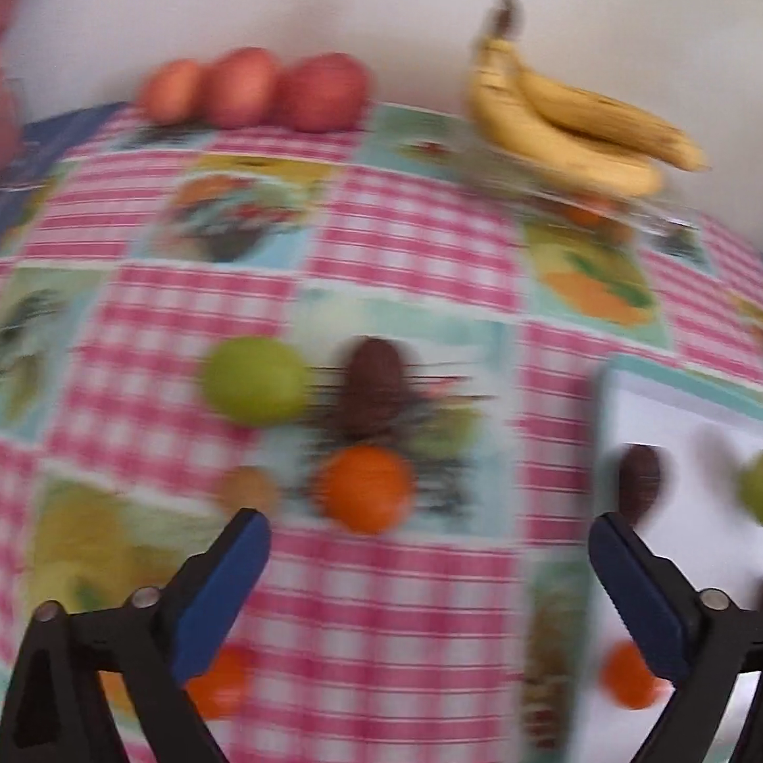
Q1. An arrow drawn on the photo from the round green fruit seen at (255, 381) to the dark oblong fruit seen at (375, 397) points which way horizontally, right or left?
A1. right

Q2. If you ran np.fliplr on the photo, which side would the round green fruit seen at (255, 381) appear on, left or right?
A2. right

